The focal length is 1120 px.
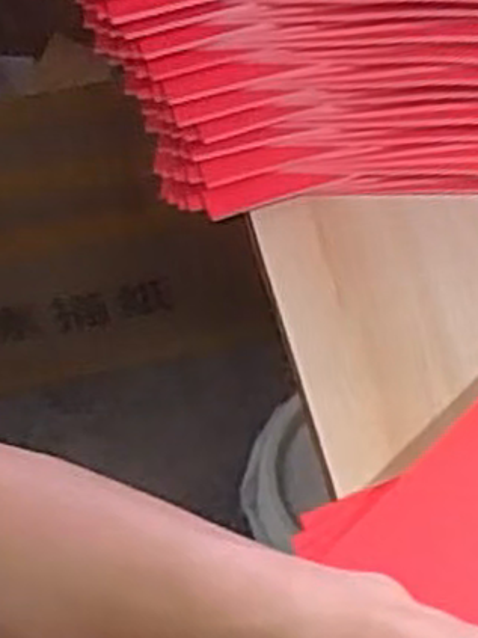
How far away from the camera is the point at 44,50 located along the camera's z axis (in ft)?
4.94

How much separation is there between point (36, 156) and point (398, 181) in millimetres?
715

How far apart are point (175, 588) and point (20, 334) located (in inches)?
41.25

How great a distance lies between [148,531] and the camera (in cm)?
39.3

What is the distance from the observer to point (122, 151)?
3.936ft

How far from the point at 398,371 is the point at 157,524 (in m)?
0.14

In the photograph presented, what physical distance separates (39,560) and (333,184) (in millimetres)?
258

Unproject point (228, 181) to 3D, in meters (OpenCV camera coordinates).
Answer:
(-0.005, -0.068, 0.556)

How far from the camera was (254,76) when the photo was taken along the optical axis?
538mm

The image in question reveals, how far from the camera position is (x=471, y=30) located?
520 mm

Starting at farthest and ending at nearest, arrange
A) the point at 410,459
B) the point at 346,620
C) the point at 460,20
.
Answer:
1. the point at 460,20
2. the point at 410,459
3. the point at 346,620

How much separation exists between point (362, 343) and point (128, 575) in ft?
0.57

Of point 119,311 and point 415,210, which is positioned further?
point 119,311

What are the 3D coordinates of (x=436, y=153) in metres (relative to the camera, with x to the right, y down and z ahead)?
(0.098, -0.083, 0.551)

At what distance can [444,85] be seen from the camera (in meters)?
0.54

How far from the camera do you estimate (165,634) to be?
37.5cm

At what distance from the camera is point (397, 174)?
0.56m

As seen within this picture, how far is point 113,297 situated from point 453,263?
2.953 feet

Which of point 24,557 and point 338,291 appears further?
point 338,291

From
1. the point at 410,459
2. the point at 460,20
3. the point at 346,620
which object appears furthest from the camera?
the point at 460,20

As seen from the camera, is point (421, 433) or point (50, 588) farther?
point (421, 433)

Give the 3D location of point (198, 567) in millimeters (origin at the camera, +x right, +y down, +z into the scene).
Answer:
(-13, 83, 380)

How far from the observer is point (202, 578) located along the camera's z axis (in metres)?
0.38
